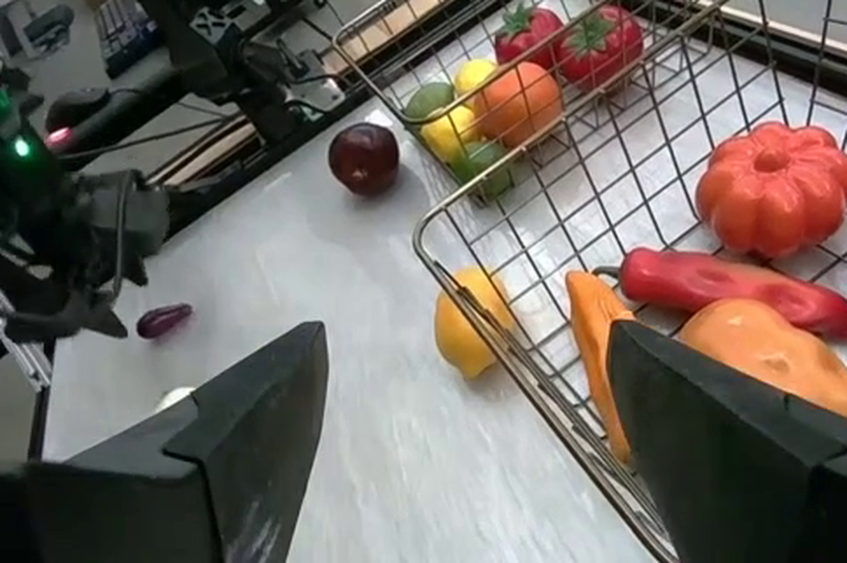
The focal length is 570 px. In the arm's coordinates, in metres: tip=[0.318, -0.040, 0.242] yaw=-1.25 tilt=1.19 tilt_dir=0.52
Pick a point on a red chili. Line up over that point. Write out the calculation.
Red chili: pixel (725, 289)
Going straight down, the gripper lands: below the picture
Offset right in the picture ≈ 0.083 m
Offset up in the picture ≈ 0.148 m
Picture right, in the arm's axes = (cos(yaw), sin(yaw)) = (cos(-1.25), sin(-1.25)) = (0.315, -0.949)
Picture up, in the arm's axes = (-sin(yaw), cos(yaw)) = (0.949, 0.315)
Move = offset right · picture right + offset up · picture up = 0.083 · (0.315, -0.949) + 0.148 · (0.949, 0.315) = (0.167, -0.032) m
New position = tip + move = (0.318, -0.040) + (0.167, -0.032) = (0.485, -0.072) m
Length of the move = √(0.167² + (-0.032)²) = 0.170 m
Lined up before the move (within 0.02 m)? 0.170 ≥ 0.02, so no
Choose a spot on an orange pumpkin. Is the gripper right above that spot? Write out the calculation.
Orange pumpkin: pixel (774, 187)
Going straight down, the gripper lands: below the picture
Offset right in the picture ≈ 0.123 m
Offset up in the picture ≈ 0.184 m
Picture right, in the arm's axes = (cos(yaw), sin(yaw)) = (cos(-1.25), sin(-1.25)) = (0.315, -0.949)
Picture up, in the arm's axes = (-sin(yaw), cos(yaw)) = (0.949, 0.315)
Move = offset right · picture right + offset up · picture up = 0.123 · (0.315, -0.949) + 0.184 · (0.949, 0.315) = (0.213, -0.059) m
New position = tip + move = (0.318, -0.040) + (0.213, -0.059) = (0.531, -0.099) m
Length of the move = √(0.213² + (-0.059)²) = 0.221 m
Lined up (within 0.02 m)? 0.221 ≥ 0.02, so no
